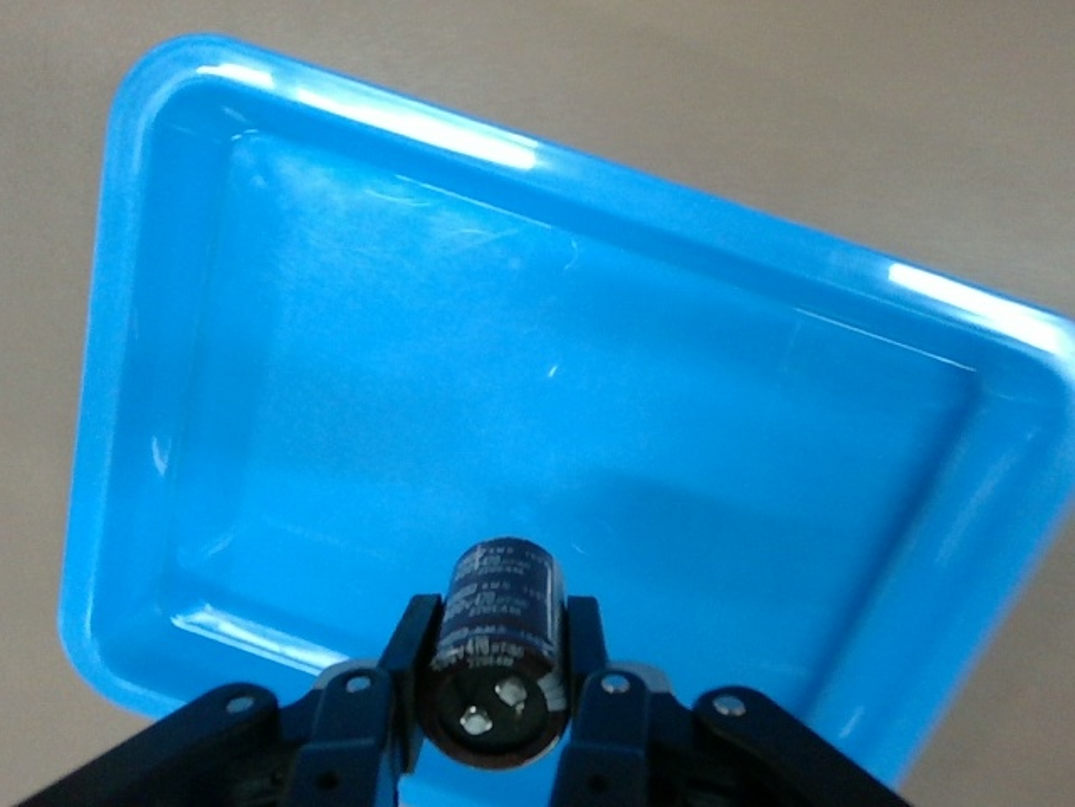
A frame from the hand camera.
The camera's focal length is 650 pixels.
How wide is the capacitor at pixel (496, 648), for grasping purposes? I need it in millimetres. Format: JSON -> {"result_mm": 26}
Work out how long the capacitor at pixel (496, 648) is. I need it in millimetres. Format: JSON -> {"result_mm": 53}
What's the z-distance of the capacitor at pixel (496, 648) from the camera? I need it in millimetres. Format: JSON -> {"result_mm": 125}
